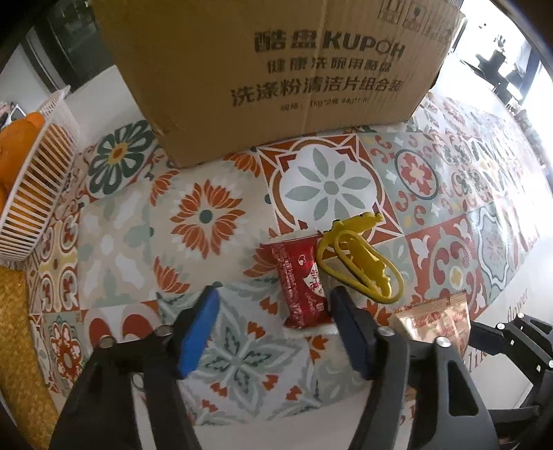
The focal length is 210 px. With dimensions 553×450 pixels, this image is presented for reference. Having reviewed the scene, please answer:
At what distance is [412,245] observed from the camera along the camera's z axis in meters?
0.14

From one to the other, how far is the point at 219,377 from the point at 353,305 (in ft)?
0.32

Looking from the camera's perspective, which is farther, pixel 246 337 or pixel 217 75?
pixel 246 337

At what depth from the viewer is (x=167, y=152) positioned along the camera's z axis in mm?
124

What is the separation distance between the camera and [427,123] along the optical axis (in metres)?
0.18

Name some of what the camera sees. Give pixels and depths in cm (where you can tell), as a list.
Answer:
- woven mat (17,346)
- large cardboard box (276,69): 9.2 cm
- red snack packet (302,282): 11.3 cm
- biscuit packets (435,322): 10.0 cm
- yellow toy (359,262): 11.9 cm

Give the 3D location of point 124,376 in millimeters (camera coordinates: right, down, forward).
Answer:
(-59, 55, 54)

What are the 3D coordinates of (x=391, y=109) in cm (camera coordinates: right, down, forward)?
(10.6, -11.3, 14.6)

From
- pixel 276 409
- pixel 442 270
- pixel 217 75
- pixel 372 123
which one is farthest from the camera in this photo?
pixel 372 123

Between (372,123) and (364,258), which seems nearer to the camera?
(364,258)

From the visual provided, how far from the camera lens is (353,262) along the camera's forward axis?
0.12 meters

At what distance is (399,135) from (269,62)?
15.4cm

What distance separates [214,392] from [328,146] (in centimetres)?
20.3

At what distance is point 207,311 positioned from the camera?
0.09 metres

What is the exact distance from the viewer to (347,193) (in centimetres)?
14.9

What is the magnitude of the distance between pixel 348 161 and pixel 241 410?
0.20 m

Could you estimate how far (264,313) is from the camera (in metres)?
0.12

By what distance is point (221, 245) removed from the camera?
13.7cm
